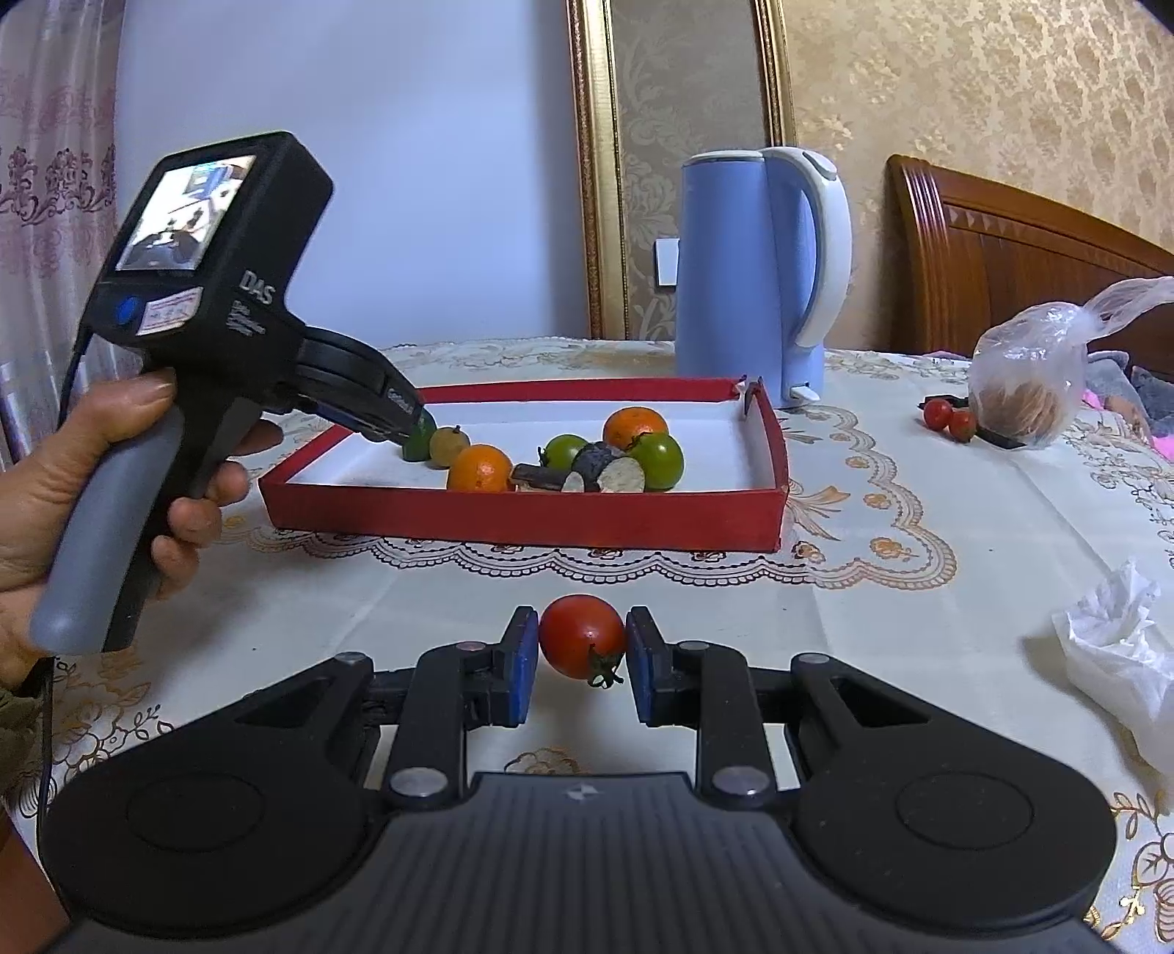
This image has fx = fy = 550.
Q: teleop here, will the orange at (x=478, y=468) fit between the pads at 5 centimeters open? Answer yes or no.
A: Yes
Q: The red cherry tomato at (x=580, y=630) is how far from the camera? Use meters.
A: Estimated at 0.134 meters.
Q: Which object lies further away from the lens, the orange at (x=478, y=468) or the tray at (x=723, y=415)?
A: The tray, I'd say.
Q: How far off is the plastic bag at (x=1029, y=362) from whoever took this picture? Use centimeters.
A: 31.3 centimeters or so.
